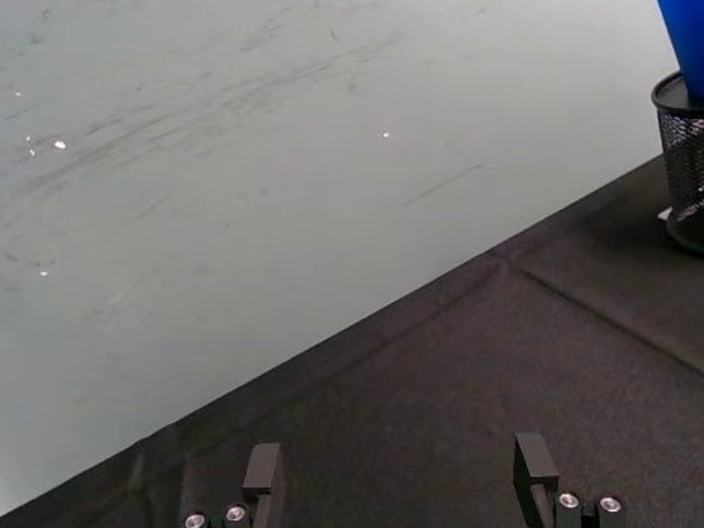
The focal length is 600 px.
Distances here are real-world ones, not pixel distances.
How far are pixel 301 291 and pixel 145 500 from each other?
38.4 centimetres

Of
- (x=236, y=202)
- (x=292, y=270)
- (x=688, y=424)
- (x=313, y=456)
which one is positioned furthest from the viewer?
(x=292, y=270)

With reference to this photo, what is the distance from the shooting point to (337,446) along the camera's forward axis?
1.152ft

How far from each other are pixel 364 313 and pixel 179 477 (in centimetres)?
41.8

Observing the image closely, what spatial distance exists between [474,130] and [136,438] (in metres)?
0.566

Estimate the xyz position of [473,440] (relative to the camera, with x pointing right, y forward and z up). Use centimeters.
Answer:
(6.3, 31.3, -9.2)

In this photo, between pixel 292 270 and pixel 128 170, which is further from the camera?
pixel 292 270

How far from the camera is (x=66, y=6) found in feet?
1.844

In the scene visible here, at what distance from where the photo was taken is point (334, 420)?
372 millimetres

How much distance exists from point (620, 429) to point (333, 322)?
51.0 cm

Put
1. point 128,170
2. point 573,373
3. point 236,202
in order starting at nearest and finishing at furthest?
point 573,373 → point 128,170 → point 236,202

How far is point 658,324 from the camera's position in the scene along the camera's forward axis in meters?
0.328

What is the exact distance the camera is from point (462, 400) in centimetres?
34.1

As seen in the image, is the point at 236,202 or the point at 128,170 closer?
the point at 128,170

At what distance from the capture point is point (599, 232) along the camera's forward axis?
42.6 centimetres

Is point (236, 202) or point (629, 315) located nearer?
point (629, 315)

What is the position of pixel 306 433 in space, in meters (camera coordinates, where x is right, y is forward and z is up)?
(-0.028, 0.371, -0.103)

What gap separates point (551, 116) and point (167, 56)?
0.469 meters

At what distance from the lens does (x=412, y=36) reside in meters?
0.658

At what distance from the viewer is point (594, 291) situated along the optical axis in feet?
1.227

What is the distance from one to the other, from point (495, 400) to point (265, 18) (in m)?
0.468

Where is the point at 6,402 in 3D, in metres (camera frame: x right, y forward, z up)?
(-0.391, 0.694, -0.156)

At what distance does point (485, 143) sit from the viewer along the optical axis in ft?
2.400
